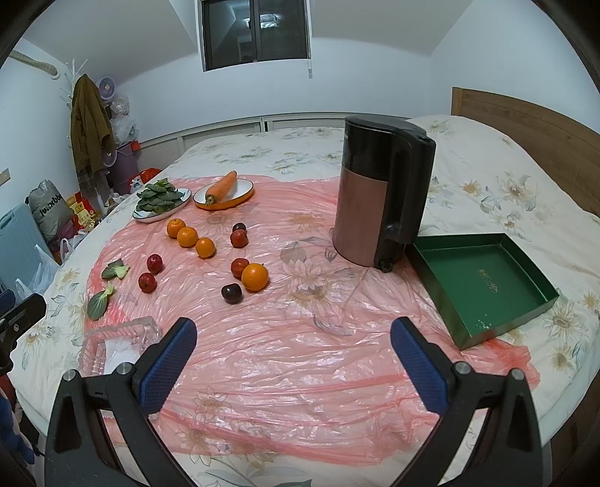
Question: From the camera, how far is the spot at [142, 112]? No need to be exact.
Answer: 62 in, roughly.

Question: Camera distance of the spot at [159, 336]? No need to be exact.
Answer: 11 in, roughly.

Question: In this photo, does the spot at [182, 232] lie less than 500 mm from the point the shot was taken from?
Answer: yep

